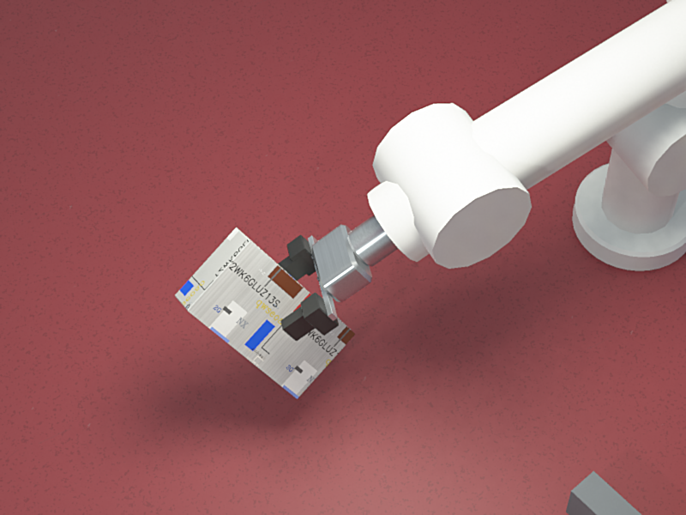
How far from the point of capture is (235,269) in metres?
1.313

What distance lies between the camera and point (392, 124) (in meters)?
1.703

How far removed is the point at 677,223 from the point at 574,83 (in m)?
0.333

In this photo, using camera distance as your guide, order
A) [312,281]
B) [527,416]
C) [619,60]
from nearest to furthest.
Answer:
[619,60] < [527,416] < [312,281]

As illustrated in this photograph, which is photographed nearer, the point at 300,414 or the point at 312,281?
the point at 300,414

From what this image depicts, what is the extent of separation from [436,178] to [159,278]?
1.466ft

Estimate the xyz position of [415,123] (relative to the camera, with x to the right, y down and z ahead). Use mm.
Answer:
(69, -128, 1290)

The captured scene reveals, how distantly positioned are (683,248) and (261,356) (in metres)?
0.524

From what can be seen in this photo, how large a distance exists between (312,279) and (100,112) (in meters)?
0.379

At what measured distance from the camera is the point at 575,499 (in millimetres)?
1355

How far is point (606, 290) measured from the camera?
1.550 m

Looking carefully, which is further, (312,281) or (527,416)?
(312,281)

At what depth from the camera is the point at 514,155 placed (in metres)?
1.280

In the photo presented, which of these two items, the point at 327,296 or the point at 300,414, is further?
the point at 300,414

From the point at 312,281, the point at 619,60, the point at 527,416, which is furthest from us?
the point at 312,281

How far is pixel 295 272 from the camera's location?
138.8 centimetres

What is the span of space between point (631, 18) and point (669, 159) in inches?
17.93

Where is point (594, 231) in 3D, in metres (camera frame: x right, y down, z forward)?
(0.289, -0.030, 1.556)

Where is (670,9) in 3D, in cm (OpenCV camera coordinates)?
(32.2, -24.4, 133.1)

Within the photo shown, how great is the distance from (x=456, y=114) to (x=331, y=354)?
0.941ft

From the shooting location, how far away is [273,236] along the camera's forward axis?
1606 mm

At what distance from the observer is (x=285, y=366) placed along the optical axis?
138.6cm

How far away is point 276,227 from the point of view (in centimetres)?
161.4
